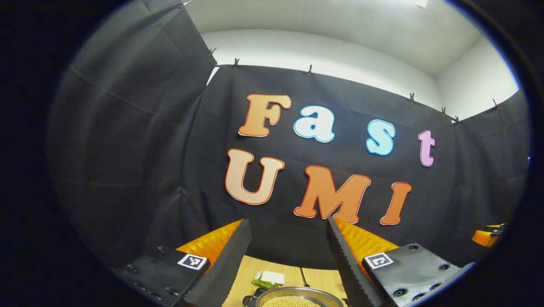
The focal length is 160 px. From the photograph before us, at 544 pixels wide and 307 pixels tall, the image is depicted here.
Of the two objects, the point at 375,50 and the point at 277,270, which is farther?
the point at 375,50

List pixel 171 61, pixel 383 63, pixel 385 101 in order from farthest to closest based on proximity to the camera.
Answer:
1. pixel 383 63
2. pixel 385 101
3. pixel 171 61

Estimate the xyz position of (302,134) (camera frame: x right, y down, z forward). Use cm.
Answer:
(15.8, -11.3, 81.9)

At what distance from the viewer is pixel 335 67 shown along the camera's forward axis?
5.251 feet

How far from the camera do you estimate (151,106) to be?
1.932 ft

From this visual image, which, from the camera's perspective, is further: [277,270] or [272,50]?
[272,50]

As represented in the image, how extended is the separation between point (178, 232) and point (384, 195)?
116.3 centimetres

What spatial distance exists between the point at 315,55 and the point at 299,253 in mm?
2270

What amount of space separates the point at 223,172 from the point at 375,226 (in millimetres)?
905

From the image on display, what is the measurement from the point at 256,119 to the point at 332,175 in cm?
53.3

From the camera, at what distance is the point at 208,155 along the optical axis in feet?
2.877

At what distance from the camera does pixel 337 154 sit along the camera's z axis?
2.503ft

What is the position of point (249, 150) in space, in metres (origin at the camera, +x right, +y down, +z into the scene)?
(-0.119, -0.018, 0.848)

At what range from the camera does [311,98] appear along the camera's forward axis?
869 mm

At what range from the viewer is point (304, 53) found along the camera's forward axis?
1680 millimetres

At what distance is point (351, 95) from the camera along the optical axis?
2.724 feet

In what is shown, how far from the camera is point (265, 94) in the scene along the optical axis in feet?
3.036
